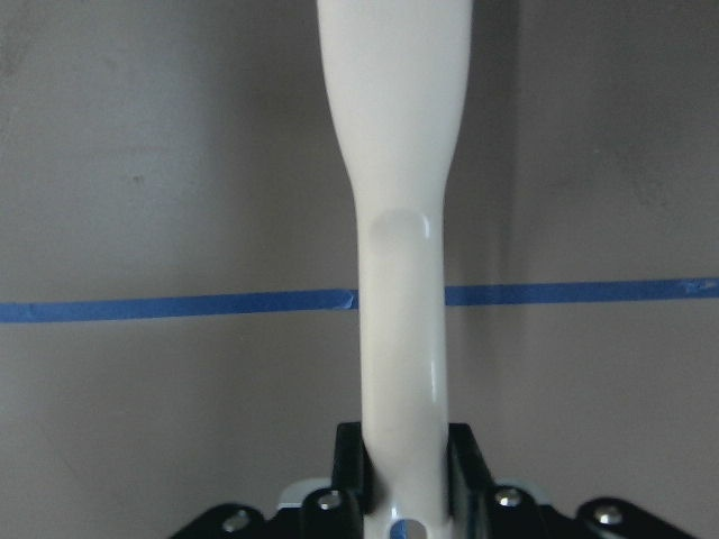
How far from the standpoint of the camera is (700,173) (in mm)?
223

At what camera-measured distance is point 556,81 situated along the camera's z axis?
20.8 centimetres

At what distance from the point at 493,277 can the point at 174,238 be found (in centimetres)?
14.5

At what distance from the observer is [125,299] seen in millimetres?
246

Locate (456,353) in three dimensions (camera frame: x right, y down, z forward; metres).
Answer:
(0.043, 0.040, 0.255)

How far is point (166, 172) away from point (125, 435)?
0.142m

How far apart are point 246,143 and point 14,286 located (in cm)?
13.3

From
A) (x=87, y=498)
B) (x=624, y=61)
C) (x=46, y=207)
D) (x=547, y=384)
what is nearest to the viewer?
(x=624, y=61)

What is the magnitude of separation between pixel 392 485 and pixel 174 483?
0.191 metres

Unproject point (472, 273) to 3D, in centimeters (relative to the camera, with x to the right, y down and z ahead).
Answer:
(4.7, 0.2, 24.0)

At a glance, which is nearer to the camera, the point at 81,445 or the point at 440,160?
the point at 440,160

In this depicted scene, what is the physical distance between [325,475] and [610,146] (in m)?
0.215

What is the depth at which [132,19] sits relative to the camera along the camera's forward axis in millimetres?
201

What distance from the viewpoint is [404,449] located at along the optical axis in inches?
5.56

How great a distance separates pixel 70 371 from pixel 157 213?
0.096 metres

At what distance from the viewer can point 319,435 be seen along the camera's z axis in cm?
27.3

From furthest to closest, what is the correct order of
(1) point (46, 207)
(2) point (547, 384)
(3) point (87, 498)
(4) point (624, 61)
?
(3) point (87, 498), (2) point (547, 384), (1) point (46, 207), (4) point (624, 61)

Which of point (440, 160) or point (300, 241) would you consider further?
point (300, 241)

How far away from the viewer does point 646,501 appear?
11.37 inches

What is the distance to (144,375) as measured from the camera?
0.852 feet

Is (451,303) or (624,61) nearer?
(624,61)

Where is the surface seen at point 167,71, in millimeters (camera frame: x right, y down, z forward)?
(-80, -79, 208)

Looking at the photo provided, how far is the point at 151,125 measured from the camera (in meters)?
0.217
